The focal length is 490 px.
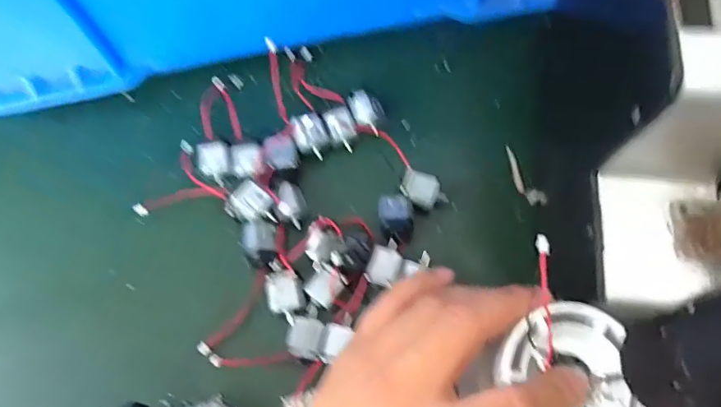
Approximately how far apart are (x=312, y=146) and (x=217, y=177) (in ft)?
0.202

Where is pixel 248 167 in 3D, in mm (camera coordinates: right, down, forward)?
(-67, -22, 293)

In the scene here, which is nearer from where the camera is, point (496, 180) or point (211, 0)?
point (211, 0)

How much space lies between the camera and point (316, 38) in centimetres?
30.7

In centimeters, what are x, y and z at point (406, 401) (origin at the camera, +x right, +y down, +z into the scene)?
(1.6, 7.0, 17.4)

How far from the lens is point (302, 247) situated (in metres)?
0.273

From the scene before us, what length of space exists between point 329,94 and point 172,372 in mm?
377

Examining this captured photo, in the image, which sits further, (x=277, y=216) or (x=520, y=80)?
(x=520, y=80)

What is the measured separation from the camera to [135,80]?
304 mm

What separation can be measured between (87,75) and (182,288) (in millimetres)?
270

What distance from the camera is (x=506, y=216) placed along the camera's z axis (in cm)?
29.0

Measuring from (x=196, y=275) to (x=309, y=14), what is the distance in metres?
0.325

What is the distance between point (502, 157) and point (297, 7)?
15.2 cm

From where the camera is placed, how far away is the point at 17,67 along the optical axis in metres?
0.290

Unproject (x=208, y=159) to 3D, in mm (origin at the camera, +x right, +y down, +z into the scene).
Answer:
(-91, -27, 294)

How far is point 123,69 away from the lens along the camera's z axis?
0.974ft

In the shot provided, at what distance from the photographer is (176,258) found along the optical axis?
0.497 m

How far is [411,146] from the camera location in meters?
0.310

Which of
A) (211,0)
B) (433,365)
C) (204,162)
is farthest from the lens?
(204,162)

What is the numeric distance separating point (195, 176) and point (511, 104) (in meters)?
0.203

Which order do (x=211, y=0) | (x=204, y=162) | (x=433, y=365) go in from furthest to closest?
1. (x=204, y=162)
2. (x=211, y=0)
3. (x=433, y=365)

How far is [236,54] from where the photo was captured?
0.303 metres

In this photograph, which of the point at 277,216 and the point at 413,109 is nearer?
the point at 277,216
